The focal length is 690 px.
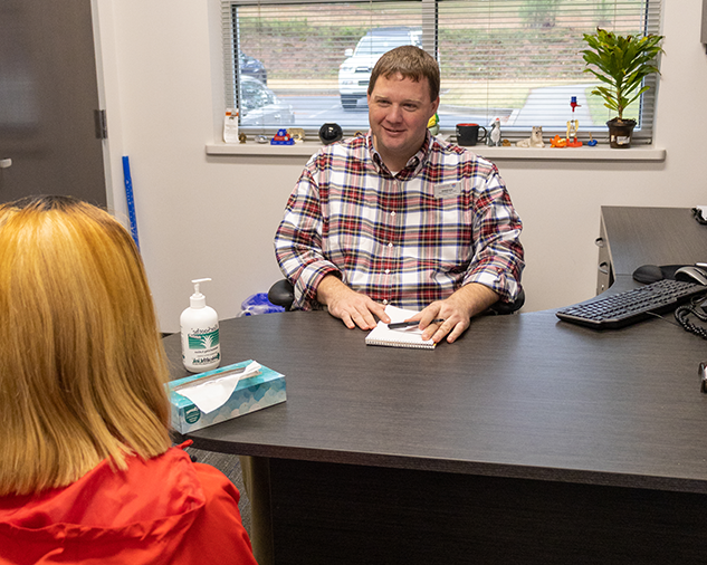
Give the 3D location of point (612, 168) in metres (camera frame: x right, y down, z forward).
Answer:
(1.17, -0.52, 3.13)

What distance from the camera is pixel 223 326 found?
5.30ft

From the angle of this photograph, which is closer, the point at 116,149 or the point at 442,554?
the point at 442,554

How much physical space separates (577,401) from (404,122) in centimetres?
113

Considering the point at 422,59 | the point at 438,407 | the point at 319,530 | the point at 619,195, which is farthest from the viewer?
the point at 619,195

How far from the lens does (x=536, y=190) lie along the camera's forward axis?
3229 mm

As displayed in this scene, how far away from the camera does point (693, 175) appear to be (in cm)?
307

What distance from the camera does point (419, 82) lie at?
207 centimetres

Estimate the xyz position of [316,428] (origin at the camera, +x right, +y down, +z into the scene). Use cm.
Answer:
(-6, 23, 111)

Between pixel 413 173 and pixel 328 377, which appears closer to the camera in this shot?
pixel 328 377

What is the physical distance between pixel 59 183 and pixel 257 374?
2.29 metres

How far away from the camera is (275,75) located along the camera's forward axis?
141 inches

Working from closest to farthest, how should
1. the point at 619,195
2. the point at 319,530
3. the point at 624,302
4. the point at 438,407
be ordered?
1. the point at 438,407
2. the point at 319,530
3. the point at 624,302
4. the point at 619,195

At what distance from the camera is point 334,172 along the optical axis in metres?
2.19

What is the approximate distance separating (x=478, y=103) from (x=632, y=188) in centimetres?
84

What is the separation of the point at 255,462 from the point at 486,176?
3.88ft

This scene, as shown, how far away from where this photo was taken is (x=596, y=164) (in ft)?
10.3

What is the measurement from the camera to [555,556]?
4.30ft

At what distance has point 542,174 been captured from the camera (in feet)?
10.5

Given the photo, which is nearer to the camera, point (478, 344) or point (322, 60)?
point (478, 344)

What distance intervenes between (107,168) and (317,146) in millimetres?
1063

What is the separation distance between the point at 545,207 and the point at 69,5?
235cm

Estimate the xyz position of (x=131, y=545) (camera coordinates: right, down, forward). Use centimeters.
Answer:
(-21, 25, 66)
